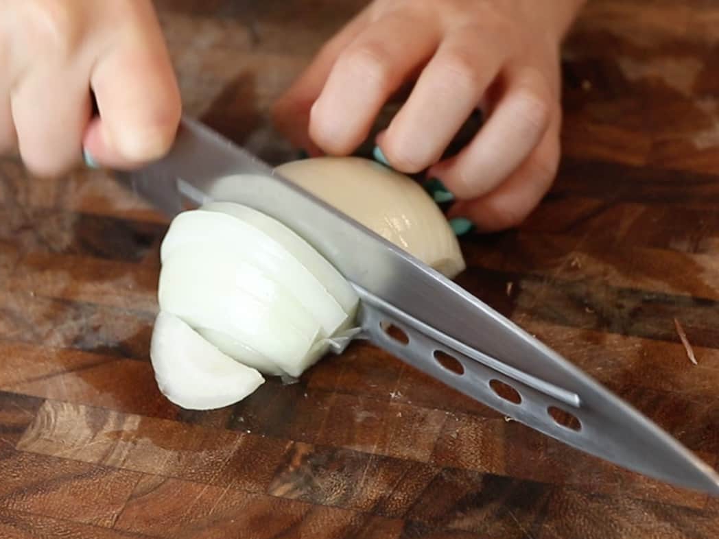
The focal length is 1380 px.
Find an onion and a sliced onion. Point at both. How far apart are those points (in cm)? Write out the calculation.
Onion: at (274, 281), depth ~ 45.0 cm
Sliced onion: at (258, 258), depth ~ 45.4 cm
Offset across the image ~ 0.9 cm
Depth offset = 45.4 - 45.0 = 0.4 cm
Total distance = sqrt(offset across the image**2 + depth offset**2) = sqrt(0.9**2 + 0.4**2) = 1.0 cm
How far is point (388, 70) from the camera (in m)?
0.47
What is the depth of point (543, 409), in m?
0.43
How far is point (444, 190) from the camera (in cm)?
49.2
